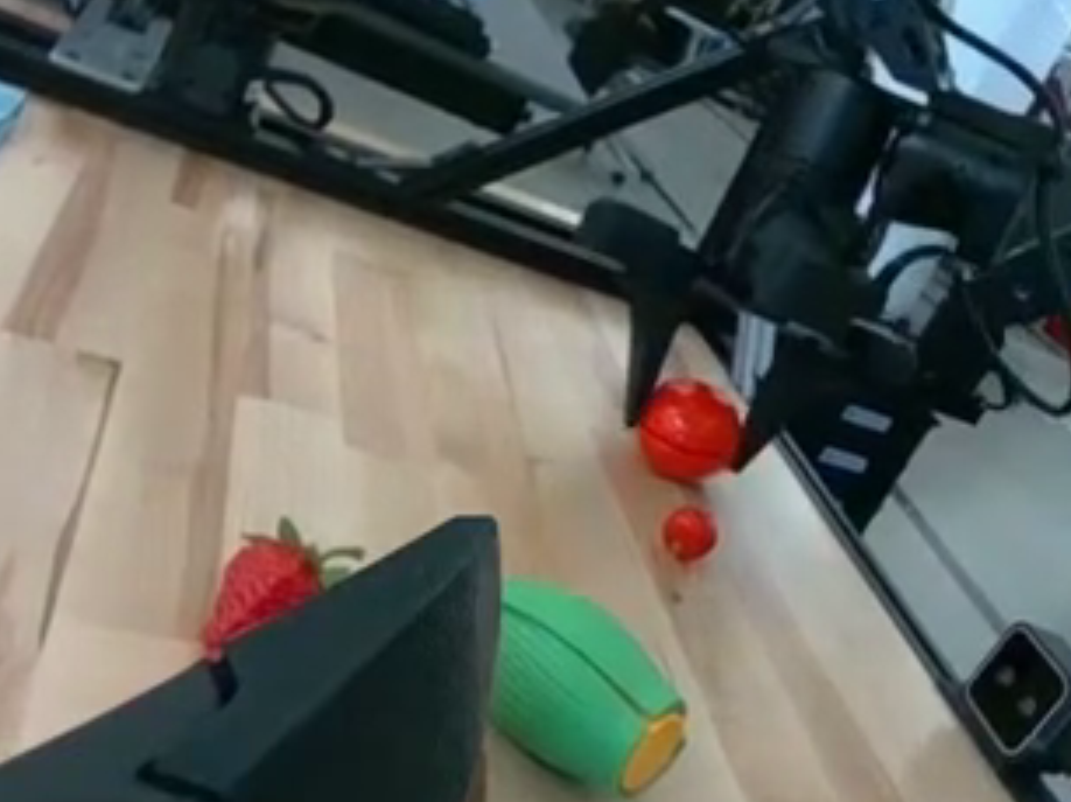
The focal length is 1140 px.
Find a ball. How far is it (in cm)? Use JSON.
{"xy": [691, 429], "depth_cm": 58.0}
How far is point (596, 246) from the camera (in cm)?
58.1
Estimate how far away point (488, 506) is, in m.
0.492
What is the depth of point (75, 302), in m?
0.481
